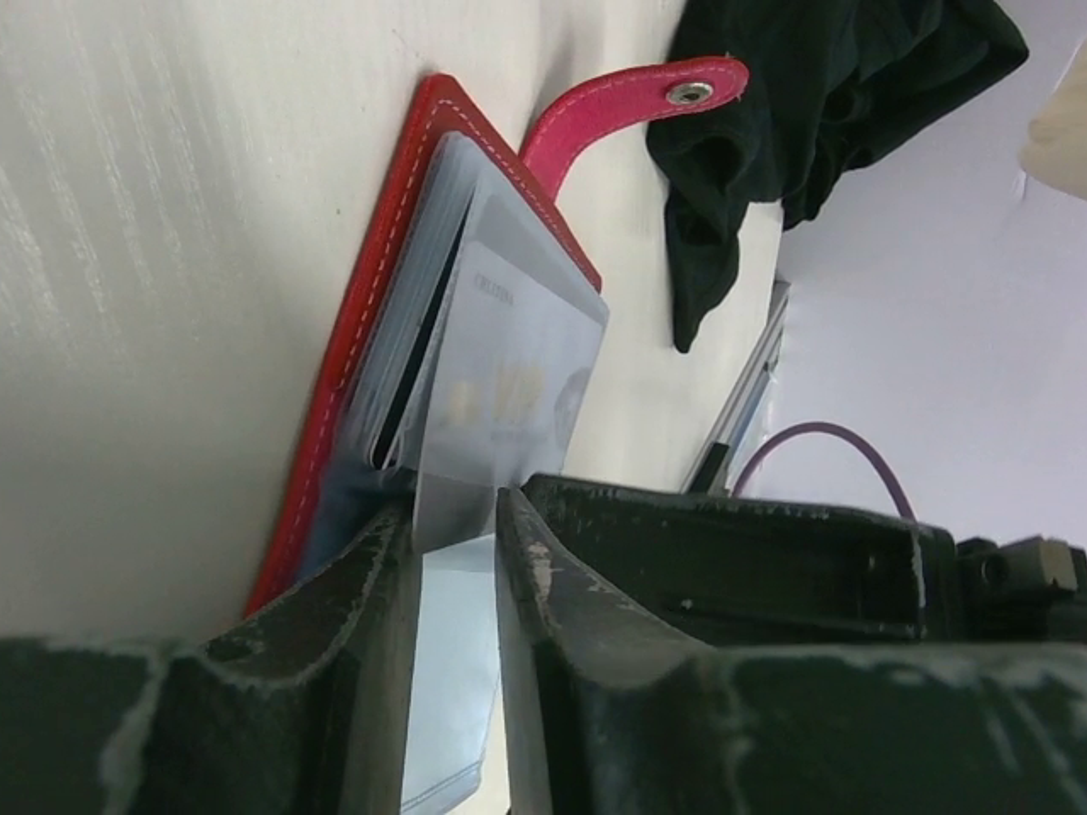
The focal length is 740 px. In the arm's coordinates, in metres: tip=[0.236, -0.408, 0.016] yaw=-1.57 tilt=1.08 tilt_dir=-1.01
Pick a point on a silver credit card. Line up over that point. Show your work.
Silver credit card: pixel (517, 357)
Where the gripper would land: (452, 501)
Error right in the image ≈ 0.018 m
Error up in the image ≈ 0.026 m
Image right, in the arm's axes = (cos(yaw), sin(yaw)) = (cos(-1.57), sin(-1.57)) = (0.001, -1.000)
Image up, in the arm's axes = (-sin(yaw), cos(yaw)) = (1.000, 0.001)
Move = error right × image right + error up × image up = 0.018 × (0.001, -1.000) + 0.026 × (1.000, 0.001) = (0.026, -0.018) m
Goal = tip + move = (0.236, -0.408) + (0.026, -0.018) = (0.262, -0.426) m
Length of the move = √(0.026² + (-0.018)²) = 0.032 m
Lined up to begin with (within 0.02 m)? 0.032 ≥ 0.02, so no
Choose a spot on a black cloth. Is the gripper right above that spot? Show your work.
Black cloth: pixel (817, 102)
Where the gripper would land: (452, 501)
Error right in the image ≈ 0.222 m
Error up in the image ≈ 0.075 m
Image right, in the arm's axes = (cos(yaw), sin(yaw)) = (cos(-1.57), sin(-1.57)) = (0.001, -1.000)
Image up, in the arm's axes = (-sin(yaw), cos(yaw)) = (1.000, 0.001)
Move = error right × image right + error up × image up = 0.222 × (0.001, -1.000) + 0.075 × (1.000, 0.001) = (0.075, -0.222) m
Goal = tip + move = (0.236, -0.408) + (0.075, -0.222) = (0.311, -0.630) m
Length of the move = √(0.075² + (-0.222)²) = 0.234 m
Lined up (within 0.02 m)? 0.234 ≥ 0.02, so no
